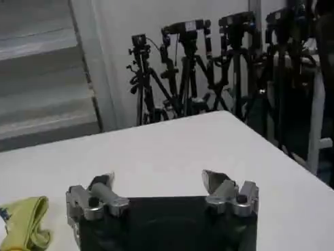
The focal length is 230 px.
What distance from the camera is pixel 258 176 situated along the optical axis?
0.382m

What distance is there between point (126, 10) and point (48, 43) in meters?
0.695

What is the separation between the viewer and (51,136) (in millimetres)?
1435

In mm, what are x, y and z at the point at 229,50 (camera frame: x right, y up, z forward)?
(345, 412, 1274)

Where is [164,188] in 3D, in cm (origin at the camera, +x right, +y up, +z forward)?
(-0.5, -10.9, 38.9)

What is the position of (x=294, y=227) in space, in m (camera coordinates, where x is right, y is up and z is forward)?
(0.157, -0.126, 0.280)

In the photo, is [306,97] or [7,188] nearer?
[7,188]

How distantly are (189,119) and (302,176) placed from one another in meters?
0.361

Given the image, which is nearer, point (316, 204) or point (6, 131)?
point (316, 204)

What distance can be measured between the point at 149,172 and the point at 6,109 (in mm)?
1390

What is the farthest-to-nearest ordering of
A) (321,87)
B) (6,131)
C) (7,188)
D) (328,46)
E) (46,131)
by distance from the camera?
(46,131)
(321,87)
(6,131)
(328,46)
(7,188)

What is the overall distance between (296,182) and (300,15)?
42.09 inches

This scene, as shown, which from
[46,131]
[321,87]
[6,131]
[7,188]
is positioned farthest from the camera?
[46,131]

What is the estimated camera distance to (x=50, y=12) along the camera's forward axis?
1.295m

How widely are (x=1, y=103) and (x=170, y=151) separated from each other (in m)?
1.385

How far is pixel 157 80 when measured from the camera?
1246mm

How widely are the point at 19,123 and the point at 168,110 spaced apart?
0.810 m

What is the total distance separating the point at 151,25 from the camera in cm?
154.4

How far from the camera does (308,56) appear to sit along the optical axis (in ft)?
3.704

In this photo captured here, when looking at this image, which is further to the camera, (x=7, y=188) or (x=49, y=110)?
(x=49, y=110)

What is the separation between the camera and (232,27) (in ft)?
3.996

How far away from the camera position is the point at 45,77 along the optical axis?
136.4 cm

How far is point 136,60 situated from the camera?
1.202 meters
